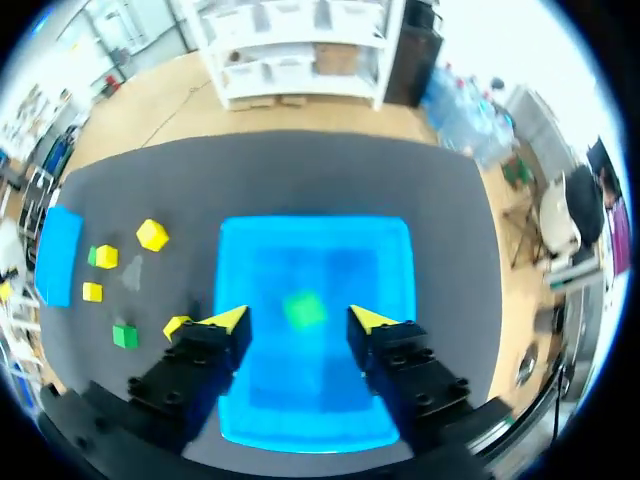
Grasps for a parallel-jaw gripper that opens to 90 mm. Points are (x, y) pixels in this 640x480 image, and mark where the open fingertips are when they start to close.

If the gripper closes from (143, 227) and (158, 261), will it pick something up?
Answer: Yes

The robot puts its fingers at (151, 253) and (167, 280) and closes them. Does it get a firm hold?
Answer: No

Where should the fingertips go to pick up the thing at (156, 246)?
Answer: [[145, 260], [167, 213]]

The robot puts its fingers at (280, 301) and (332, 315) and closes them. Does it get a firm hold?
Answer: No

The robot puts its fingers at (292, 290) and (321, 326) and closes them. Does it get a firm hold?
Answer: Yes

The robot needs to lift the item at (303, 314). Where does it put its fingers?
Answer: [[288, 289], [324, 328]]

